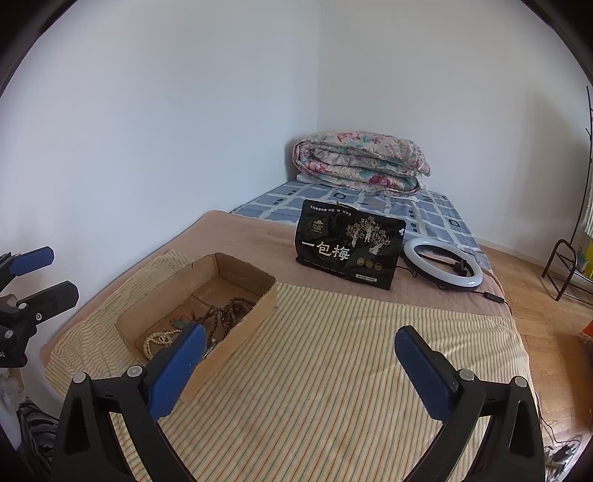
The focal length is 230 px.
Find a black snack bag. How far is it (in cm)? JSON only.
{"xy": [344, 241], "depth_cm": 48.7}
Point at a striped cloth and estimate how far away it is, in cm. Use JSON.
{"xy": [315, 399], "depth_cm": 26.7}
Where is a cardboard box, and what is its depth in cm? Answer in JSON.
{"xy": [217, 278], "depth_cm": 46.8}
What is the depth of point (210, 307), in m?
0.395
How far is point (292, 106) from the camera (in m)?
1.094
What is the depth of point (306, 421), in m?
0.239
